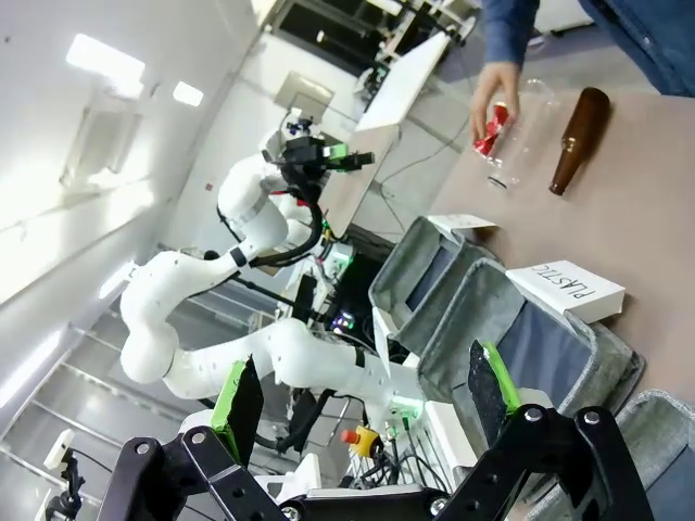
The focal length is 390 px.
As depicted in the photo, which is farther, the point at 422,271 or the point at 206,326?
the point at 206,326

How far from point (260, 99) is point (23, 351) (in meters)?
4.484

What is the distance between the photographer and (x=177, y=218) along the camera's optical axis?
5544 mm

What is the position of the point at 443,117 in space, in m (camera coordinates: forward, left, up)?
(2.312, -0.602, 0.936)

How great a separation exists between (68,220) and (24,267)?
24.46 inches

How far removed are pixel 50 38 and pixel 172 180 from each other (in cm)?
328.7

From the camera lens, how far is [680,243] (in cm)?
33.9

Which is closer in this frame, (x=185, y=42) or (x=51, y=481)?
(x=51, y=481)

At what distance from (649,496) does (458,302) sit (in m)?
0.393

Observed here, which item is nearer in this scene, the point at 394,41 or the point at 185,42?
the point at 185,42

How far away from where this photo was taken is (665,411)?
0.253 m

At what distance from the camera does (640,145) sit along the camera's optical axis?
0.438m

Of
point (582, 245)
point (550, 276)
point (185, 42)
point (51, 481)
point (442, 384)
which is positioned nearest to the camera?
point (550, 276)

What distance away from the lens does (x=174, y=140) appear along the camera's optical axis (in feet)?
14.109

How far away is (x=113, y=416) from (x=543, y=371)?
12.375ft

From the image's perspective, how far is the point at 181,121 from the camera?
13.900 feet

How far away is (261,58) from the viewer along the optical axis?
5164 mm

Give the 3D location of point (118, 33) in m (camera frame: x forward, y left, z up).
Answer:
(2.253, 1.717, 1.764)

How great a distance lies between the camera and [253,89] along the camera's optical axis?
5261 mm

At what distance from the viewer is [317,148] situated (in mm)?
741

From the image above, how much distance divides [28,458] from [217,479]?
3.559m

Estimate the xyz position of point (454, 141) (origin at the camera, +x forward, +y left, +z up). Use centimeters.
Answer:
(234.1, -67.1, 78.8)

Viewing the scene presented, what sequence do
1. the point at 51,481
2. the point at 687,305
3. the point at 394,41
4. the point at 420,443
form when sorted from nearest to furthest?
the point at 687,305
the point at 420,443
the point at 51,481
the point at 394,41
